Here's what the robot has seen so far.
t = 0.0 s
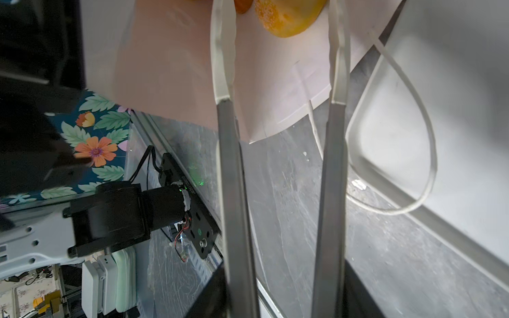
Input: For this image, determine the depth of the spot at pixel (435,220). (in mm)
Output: About 153 mm.
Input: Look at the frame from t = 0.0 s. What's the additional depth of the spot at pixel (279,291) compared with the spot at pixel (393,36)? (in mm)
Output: About 141 mm.
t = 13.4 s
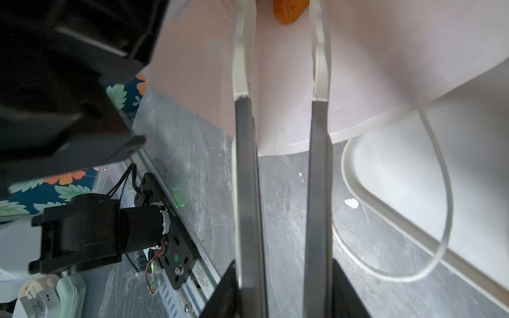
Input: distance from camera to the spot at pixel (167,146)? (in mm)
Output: About 451 mm.
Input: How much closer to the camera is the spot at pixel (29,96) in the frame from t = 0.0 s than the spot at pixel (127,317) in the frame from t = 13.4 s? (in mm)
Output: 375 mm.
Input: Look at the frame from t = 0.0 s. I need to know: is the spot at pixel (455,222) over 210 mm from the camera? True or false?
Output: False.
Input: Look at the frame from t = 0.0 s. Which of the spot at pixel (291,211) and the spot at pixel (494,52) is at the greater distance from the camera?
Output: The spot at pixel (291,211).
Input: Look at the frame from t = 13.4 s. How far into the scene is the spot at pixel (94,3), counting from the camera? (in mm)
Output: About 76 mm.
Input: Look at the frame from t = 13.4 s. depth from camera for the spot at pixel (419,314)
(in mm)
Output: About 178 mm.
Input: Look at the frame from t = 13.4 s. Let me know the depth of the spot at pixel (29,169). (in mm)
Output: About 70 mm.
